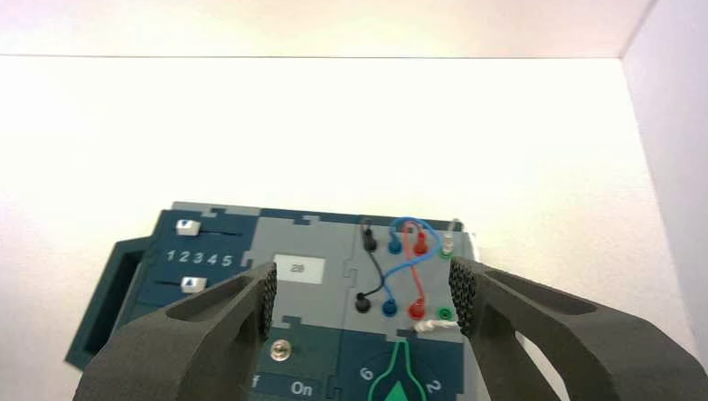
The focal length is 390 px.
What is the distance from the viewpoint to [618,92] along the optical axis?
0.53 meters

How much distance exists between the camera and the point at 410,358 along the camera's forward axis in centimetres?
31.1

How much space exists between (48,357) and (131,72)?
446mm

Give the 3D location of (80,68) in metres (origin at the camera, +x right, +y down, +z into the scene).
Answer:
(-0.473, -0.229, 0.646)

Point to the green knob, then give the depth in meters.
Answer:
[396,396], 0.296 meters

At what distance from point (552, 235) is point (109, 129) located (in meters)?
0.62

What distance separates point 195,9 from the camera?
556 millimetres

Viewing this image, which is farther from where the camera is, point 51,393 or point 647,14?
point 647,14

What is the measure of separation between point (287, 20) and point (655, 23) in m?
0.47

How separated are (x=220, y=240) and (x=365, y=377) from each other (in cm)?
18.6

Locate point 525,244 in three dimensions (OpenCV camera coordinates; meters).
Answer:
(0.190, 0.049, 0.431)

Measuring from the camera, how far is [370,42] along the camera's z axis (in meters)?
0.57

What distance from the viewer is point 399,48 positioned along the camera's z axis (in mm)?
575

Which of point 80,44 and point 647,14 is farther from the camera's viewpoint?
point 80,44

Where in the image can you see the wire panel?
[403, 268]

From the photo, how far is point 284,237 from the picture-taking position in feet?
1.21

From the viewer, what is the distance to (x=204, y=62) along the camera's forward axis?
2.041 feet

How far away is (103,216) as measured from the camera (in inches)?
19.38

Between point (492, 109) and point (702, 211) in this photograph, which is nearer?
point (702, 211)
